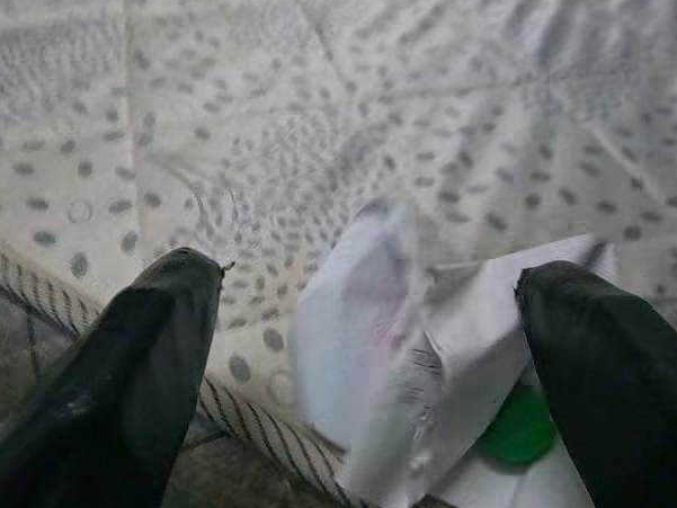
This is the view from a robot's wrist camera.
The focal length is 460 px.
Query: Point to the crumpled white paper scrap.
Result: <422, 359>
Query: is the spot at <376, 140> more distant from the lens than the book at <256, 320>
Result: I can't find the book in this picture.
